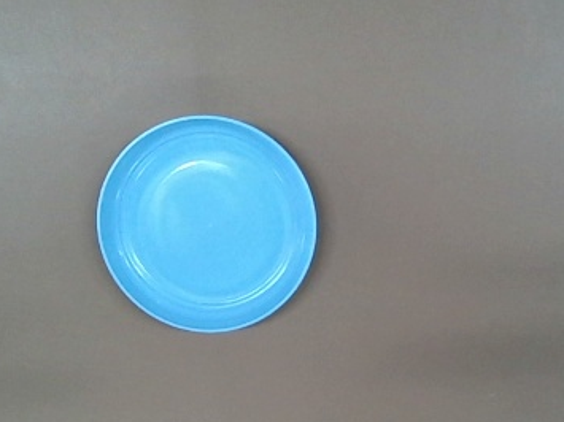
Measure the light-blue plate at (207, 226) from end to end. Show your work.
True size ≈ 19.8 cm
Edges: (97, 224), (315, 224)
Size in the image = 315 - 97 = 218 px
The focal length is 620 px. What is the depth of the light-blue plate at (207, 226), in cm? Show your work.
Depth = focal length · true size / size in the image = 620 · 19.8 / 218 = 56.3 cm
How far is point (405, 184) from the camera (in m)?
0.570
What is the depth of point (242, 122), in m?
0.558
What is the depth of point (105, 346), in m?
0.609
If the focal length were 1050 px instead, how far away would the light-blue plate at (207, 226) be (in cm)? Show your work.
Depth = focal length · true size / size in the image = 1050 · 19.8 / 218 = 95.4 cm
